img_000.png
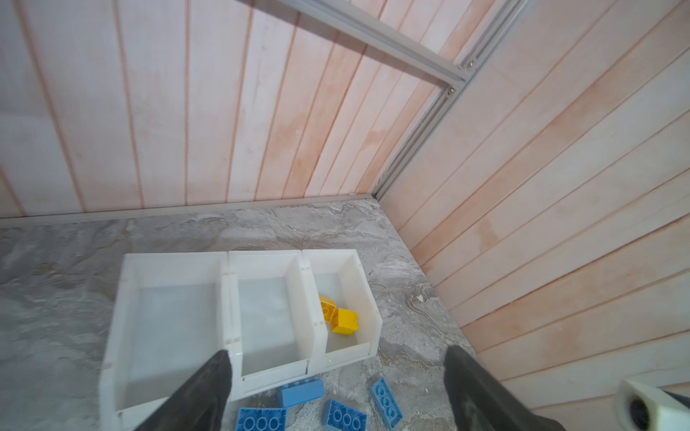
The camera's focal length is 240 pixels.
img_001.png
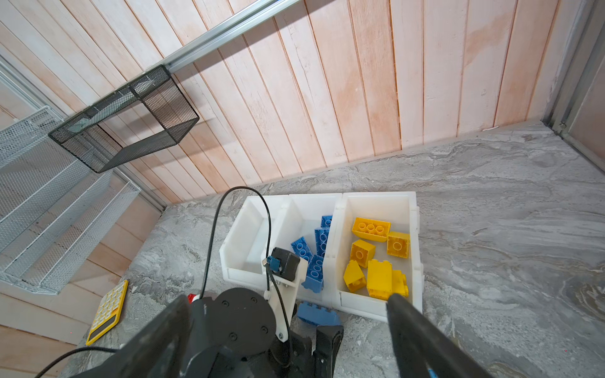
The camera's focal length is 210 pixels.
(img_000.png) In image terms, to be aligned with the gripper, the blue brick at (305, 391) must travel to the right.
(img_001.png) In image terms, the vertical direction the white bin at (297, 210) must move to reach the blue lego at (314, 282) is down.
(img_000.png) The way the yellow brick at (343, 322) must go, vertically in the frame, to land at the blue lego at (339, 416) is down.
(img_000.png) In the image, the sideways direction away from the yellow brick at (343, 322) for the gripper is left.
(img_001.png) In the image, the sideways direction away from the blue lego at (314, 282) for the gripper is left.
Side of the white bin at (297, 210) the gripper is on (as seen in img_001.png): left
